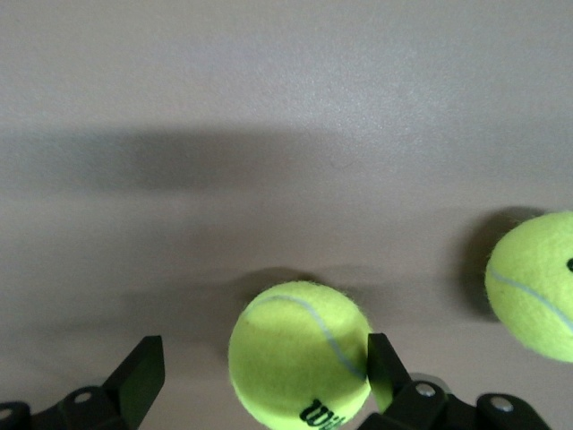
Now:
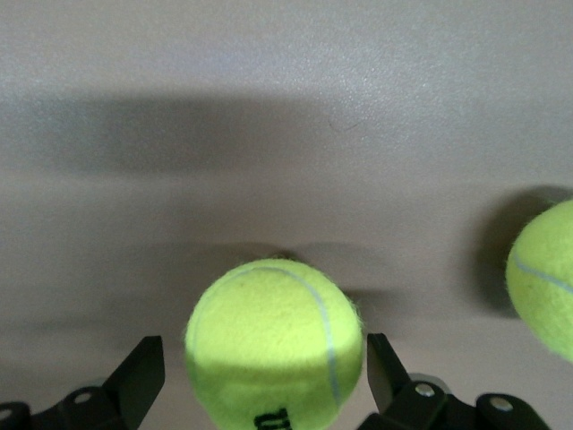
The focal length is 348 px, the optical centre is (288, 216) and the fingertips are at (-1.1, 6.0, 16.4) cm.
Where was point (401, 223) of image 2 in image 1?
[394, 243]
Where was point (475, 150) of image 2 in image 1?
[453, 179]
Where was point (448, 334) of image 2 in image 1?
[441, 338]
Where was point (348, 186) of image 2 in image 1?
[348, 214]
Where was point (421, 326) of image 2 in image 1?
[417, 331]
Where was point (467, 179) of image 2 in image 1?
[448, 204]
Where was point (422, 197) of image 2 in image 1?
[411, 220]
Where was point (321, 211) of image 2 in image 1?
[326, 235]
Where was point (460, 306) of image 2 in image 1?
[450, 313]
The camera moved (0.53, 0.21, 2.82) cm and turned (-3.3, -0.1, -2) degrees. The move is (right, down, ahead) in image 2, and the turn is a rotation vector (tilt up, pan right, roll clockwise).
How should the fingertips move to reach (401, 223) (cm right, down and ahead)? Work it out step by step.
Same point in image 1: (394, 243)
Lens distortion: small
With the camera's turn undone = (394, 243) rotated by (3.3, 0.1, 2) degrees = (394, 227)
Shift in x = 394 - 401 = -7 px, too small to triangulate
Depth: about 15.5 cm
Right of the camera = (x - centre x) * depth / focal length = (401 - 288) * 15.5 / 348 = 5.0 cm
Down from the camera = (y - centre y) * depth / focal length = (223 - 216) * 15.5 / 348 = 0.3 cm
Offset = (right, down, depth) - fingertips = (5.0, 0.3, 15.5) - (-1.1, 6.0, 16.4) = (6.1, -5.7, -0.9) cm
If I closed now, would that point be between the fingertips? no
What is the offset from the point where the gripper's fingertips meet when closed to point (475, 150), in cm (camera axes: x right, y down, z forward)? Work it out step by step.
Same point in image 1: (453, 179)
Lens distortion: small, but there's too little parallax to triangulate reliably
Depth: about 14.6 cm
Right of the camera = (x - centre x) * depth / focal length = (475 - 288) * 14.6 / 348 = 7.8 cm
Down from the camera = (y - centre y) * depth / focal length = (150 - 216) * 14.6 / 348 = -2.8 cm
Offset = (right, down, depth) - fingertips = (7.8, -2.8, 14.6) - (-1.1, 6.0, 16.4) = (8.9, -8.8, -1.8) cm
If I closed now, would that point be between the fingertips? no
